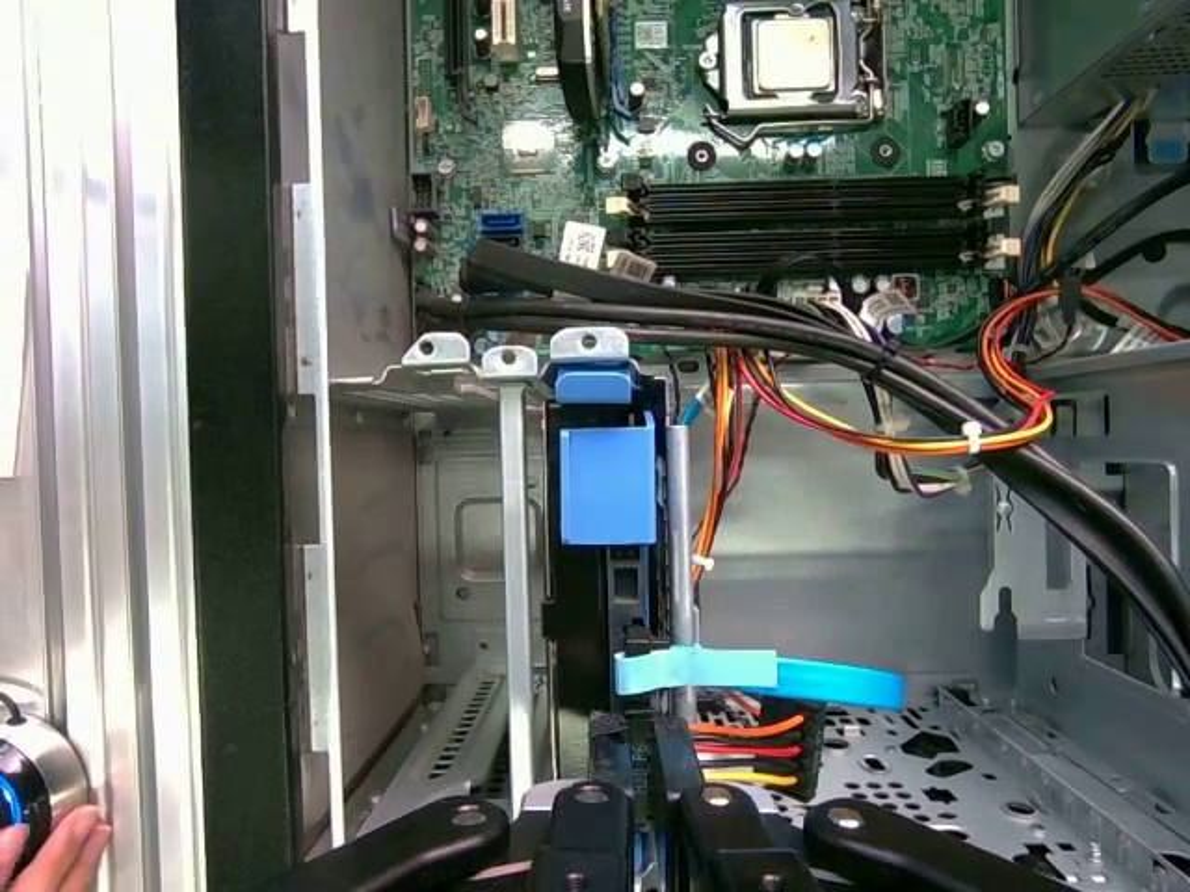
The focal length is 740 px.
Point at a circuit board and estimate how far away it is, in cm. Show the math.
Location: (943, 45)
Edge pixels: (413, 146), (1006, 146)
Apparent size = 1006 − 413 = 593 px
Real size ≈ 24.2 cm
Depth = focal length × real size ÷ apparent size = 740 × 24.2 ÷ 593 = 30.2 cm
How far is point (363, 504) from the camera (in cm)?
24.5
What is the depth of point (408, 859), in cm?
9.4
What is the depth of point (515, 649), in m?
0.168
